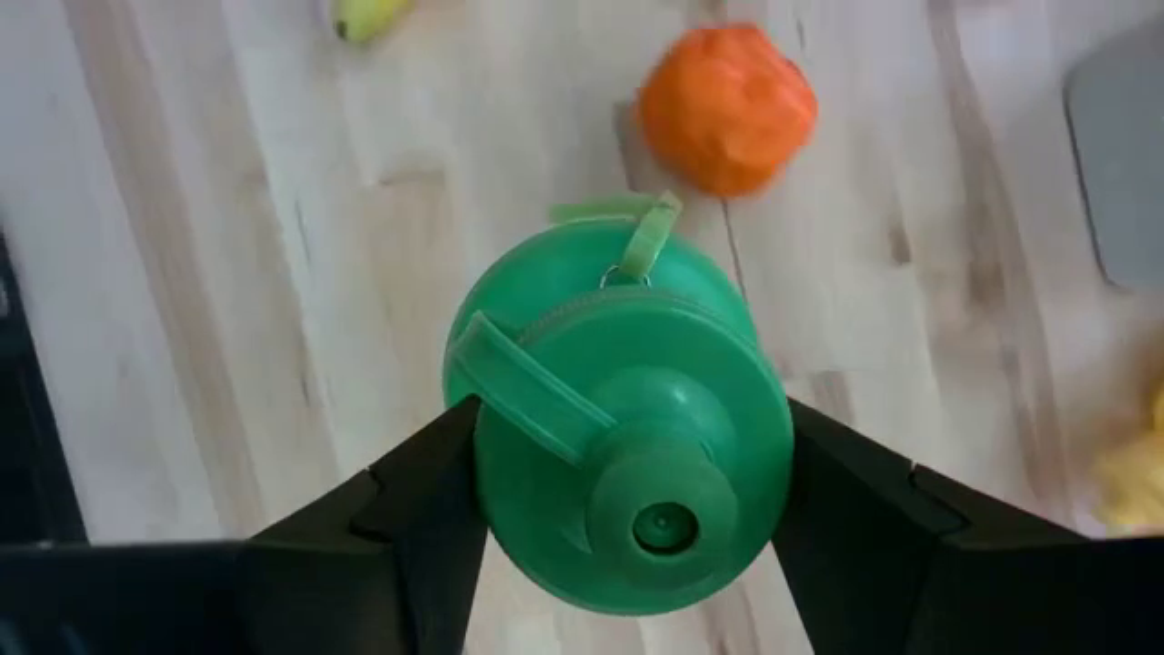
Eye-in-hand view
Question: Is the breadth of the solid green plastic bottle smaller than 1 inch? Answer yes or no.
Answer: no

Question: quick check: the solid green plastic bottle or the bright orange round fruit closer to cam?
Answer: That would be the solid green plastic bottle.

